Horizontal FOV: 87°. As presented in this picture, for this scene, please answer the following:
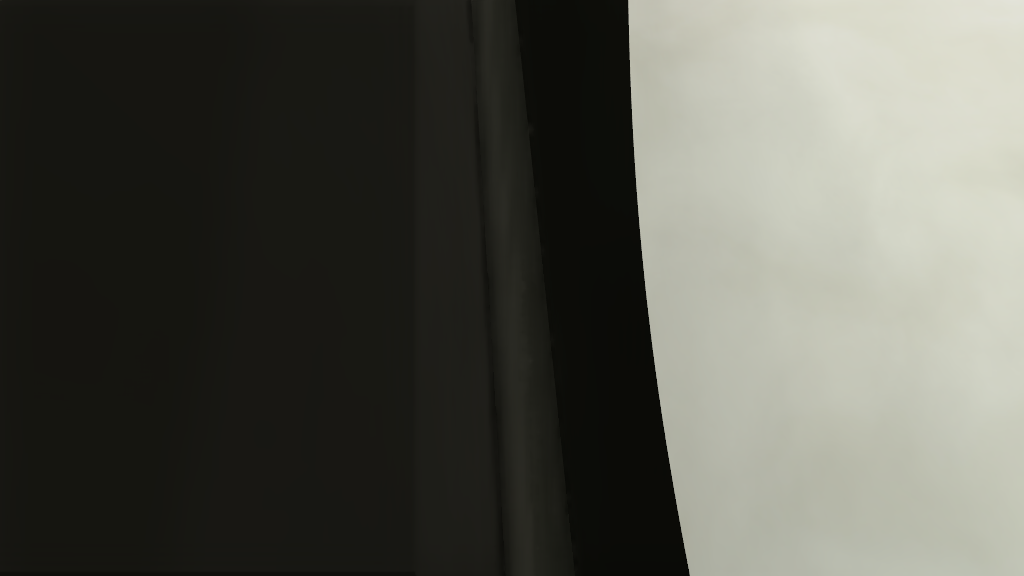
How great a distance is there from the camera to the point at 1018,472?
0.775 m

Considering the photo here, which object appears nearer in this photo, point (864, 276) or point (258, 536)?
point (258, 536)

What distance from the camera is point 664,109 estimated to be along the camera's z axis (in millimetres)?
1076

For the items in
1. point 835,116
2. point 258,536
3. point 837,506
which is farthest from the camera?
point 835,116

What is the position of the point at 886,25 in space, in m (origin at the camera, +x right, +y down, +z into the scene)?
(0.767, -0.538, 1.106)

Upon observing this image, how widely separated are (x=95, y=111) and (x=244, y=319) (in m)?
0.072

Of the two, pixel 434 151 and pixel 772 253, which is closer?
pixel 434 151

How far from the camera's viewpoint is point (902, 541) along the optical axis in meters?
0.755

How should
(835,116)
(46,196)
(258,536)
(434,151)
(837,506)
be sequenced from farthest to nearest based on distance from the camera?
1. (835,116)
2. (837,506)
3. (434,151)
4. (258,536)
5. (46,196)

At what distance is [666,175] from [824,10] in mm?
536

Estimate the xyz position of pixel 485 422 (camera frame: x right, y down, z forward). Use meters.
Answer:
(-0.036, 0.183, 0.736)

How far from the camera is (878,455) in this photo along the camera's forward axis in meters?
0.800

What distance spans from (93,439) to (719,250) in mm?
956

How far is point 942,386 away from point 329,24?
97.7 centimetres

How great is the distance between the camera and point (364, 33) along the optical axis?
0.344 meters

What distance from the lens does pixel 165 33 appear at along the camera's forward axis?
0.149 m

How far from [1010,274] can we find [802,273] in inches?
12.79

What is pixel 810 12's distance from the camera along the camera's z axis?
113.8cm

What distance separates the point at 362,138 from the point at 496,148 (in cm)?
78.6

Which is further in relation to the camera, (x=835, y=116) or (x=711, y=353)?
(x=835, y=116)

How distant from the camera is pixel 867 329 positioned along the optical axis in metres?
0.872

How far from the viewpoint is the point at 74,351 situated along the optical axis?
11.0 cm

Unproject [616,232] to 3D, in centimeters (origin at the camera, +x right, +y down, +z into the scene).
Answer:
(0.5, -0.3, 2.5)
